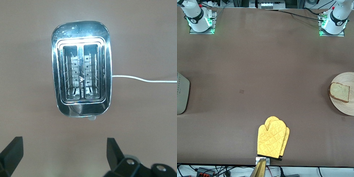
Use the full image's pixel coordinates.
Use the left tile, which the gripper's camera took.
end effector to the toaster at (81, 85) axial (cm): 22.0
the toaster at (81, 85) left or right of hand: right
